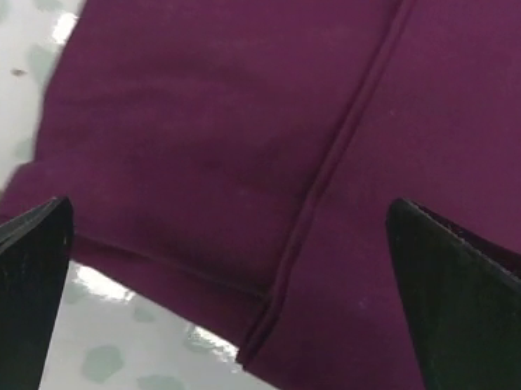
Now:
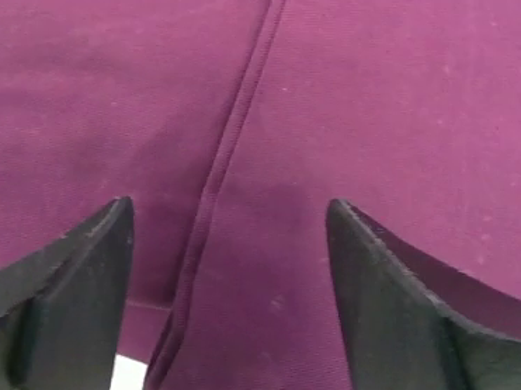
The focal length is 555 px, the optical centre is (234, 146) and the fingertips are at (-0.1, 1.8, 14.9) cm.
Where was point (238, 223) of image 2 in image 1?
[337, 227]
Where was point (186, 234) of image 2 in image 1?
[288, 232]
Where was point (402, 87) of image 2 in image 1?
[503, 122]
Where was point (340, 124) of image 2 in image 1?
[439, 149]
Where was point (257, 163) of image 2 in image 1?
[360, 176]
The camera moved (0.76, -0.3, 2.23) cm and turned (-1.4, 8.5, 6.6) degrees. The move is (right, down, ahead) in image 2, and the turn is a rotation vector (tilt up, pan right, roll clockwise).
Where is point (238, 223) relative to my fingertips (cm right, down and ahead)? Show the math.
Match in image 1: (337, 227)
Lens distortion: small
Without the rotation = (337, 227) rotated by (1.4, -8.5, -6.6) degrees = (261, 205)
Disparity in x = 261 − 238 = 23 px
Pixels from centre = 261 − 234 = 27 px
Depth = (focal length × move right − pixels from centre × move ahead) / disparity = (555 × 0.76 − 27 × 2.23) / 23 = (421.8 − 60.21) / 23 = 361.59 / 23 = 15.7 cm
Right of the camera = (x − centre x) × depth / focal length = (238 − 234) × 15.7 / 555 = 0.1 cm
Down from the camera = (y − centre y) × depth / focal length = (223 − 146) × 15.7 / 555 = 2.2 cm
Offset = (right, down, depth) − fingertips = (0.1, 2.2, 15.7) − (-0.1, 1.8, 14.9) = (0.2, 0.4, 0.8) cm
Is that point where the fingertips would close? yes
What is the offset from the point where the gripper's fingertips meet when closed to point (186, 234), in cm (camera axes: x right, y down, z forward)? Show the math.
Match in image 1: (288, 232)
Lens distortion: small
Without the rotation = (288, 232) rotated by (1.4, -8.5, -6.6) degrees = (214, 216)
Disparity in x = 214 − 186 = 28 px
Pixels from centre = 214 − 234 = -20 px
Depth = (focal length × move right − pixels from centre × move ahead) / disparity = (555 × 0.76 − (-20) × 2.23) / 28 = (421.8 − (-44.6)) / 28 = 466.4 / 28 = 16.7 cm
Right of the camera = (x − centre x) × depth / focal length = (186 − 234) × 16.7 / 555 = -1.4 cm
Down from the camera = (y − centre y) × depth / focal length = (234 − 146) × 16.7 / 555 = 2.6 cm
Offset = (right, down, depth) − fingertips = (-1.4, 2.6, 16.7) − (-0.1, 1.8, 14.9) = (-1.3, 0.8, 1.8) cm
Is that point where the fingertips would close? no
